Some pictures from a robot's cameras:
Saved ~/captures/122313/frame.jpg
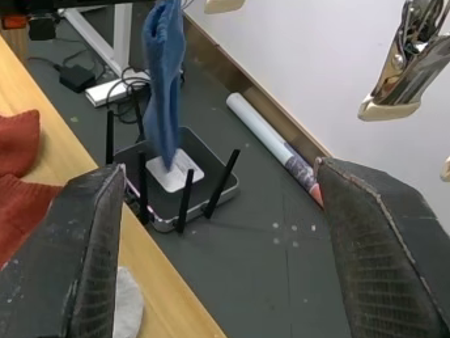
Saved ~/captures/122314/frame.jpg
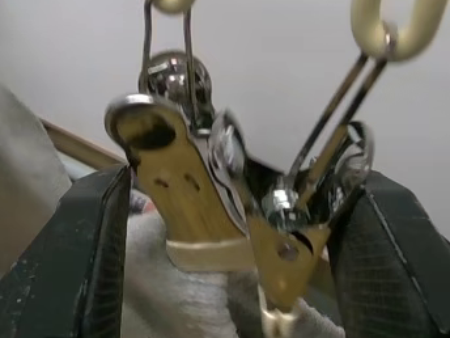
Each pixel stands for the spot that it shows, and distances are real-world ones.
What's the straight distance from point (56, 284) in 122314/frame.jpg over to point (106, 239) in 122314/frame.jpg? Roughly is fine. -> Approximately 0.01 metres.
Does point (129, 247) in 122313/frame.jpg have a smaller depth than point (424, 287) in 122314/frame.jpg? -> Nope.
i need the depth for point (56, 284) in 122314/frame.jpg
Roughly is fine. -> Approximately 0.07 metres.
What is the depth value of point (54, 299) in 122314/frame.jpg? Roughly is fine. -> Approximately 0.06 metres.
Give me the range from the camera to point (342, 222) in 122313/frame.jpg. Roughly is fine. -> Approximately 0.09 metres.
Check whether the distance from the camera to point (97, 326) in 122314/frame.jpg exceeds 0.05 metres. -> Yep.
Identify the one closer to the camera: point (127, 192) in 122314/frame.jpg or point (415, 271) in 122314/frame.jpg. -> Point (415, 271) in 122314/frame.jpg.
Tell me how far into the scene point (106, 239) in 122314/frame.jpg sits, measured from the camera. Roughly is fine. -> Approximately 0.08 metres.
